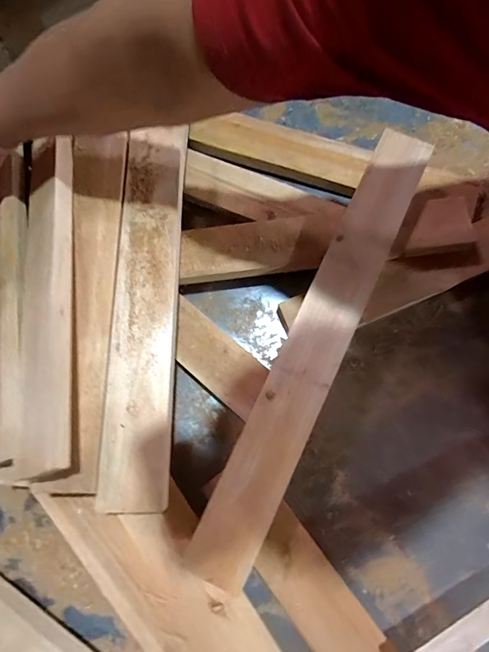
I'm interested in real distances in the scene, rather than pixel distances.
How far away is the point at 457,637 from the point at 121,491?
0.963ft

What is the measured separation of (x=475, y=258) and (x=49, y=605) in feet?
1.93

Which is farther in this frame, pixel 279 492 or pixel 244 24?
pixel 279 492

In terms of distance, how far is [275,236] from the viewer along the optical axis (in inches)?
16.34

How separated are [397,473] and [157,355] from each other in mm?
280

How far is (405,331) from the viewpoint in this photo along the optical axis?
0.42 metres

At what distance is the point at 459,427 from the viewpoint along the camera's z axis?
394 mm

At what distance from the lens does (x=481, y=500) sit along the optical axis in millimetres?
374

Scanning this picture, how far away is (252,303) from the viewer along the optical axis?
434 millimetres

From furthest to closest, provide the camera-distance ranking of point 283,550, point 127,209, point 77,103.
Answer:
1. point 127,209
2. point 283,550
3. point 77,103

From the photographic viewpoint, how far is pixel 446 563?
360 millimetres

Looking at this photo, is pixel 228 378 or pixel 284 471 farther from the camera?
pixel 228 378

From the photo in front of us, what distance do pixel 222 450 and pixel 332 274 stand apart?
8.61 inches

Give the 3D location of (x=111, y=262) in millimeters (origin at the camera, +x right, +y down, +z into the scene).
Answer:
(-138, -66, 374)

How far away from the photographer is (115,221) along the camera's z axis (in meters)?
0.39

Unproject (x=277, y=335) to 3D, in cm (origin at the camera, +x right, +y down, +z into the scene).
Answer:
(3.9, 1.1, 42.2)

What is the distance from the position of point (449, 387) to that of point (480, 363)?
1.87 inches

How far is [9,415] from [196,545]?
0.678 feet

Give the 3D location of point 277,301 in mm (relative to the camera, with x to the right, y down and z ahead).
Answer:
(40, -29, 430)

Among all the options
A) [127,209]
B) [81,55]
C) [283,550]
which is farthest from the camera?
[127,209]

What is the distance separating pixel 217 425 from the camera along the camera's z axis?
0.39 meters

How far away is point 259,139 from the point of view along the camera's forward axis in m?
0.47

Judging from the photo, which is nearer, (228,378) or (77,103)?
(77,103)
